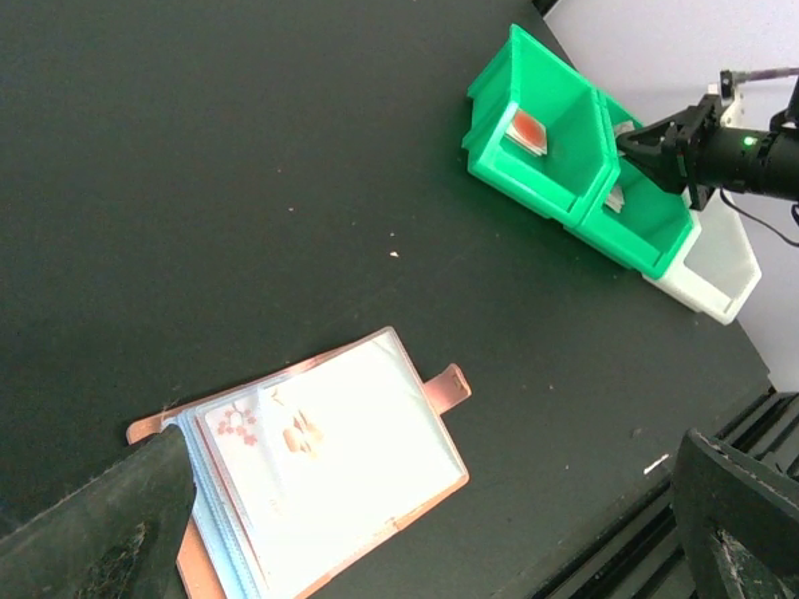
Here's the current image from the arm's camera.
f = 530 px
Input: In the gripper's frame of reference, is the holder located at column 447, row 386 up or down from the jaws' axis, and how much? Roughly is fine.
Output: You'd move 13 cm down.
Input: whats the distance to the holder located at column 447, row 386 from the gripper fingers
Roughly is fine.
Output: It measures 23 cm.
